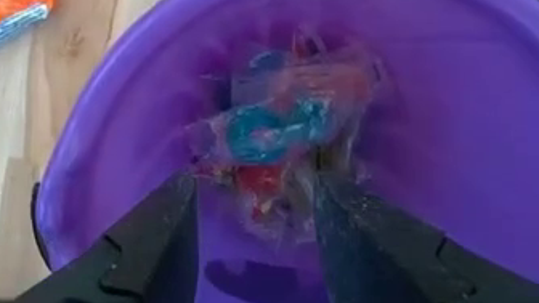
[request] What lateral offset do the fingertips have to make up to be aligned with the purple cup seen at (464, 130)?
[reply] 82 millimetres right
[request] How far should the end effector advance along its axis to be level with the purple cup seen at (464, 130)?
[reply] About 78 millimetres
